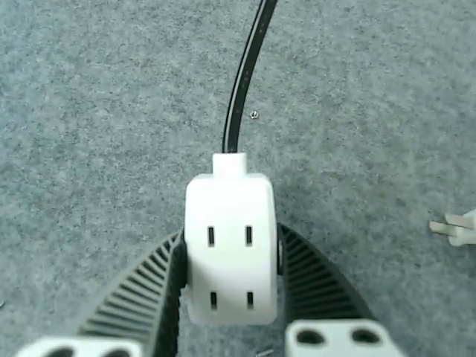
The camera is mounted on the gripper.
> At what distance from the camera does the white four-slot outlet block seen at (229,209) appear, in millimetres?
108
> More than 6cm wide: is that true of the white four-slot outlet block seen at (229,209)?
No
